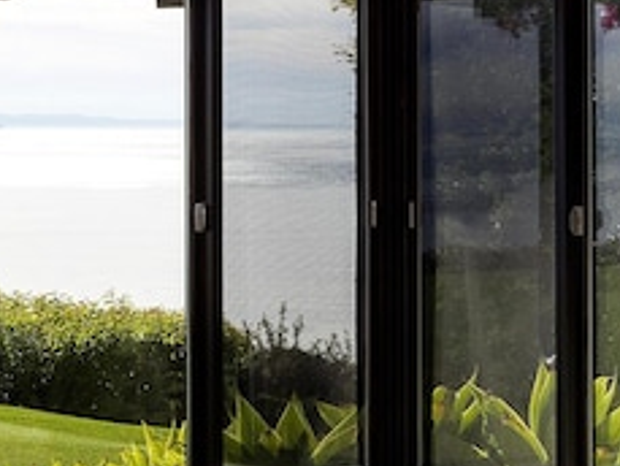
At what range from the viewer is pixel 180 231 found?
6424 millimetres

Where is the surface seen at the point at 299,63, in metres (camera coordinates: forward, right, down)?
(6.66, -0.03, -0.51)

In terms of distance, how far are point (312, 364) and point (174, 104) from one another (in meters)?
0.92

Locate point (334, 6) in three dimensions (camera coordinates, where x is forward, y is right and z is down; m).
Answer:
(6.75, 0.07, -0.69)

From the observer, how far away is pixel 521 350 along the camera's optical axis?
21.6ft

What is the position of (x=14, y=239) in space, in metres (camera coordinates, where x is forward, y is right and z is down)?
(6.10, -0.82, 0.02)

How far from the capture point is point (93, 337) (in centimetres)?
628

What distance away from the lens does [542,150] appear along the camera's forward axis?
6508mm

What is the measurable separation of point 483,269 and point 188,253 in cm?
91

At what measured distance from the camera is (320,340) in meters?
6.74

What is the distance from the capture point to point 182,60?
6.45 meters

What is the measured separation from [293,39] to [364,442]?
1.26m

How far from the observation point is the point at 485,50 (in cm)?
666

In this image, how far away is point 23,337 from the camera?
612cm

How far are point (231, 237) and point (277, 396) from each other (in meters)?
0.52

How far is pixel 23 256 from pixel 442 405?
146 centimetres

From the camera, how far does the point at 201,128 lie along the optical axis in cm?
643

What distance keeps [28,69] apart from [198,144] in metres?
0.58
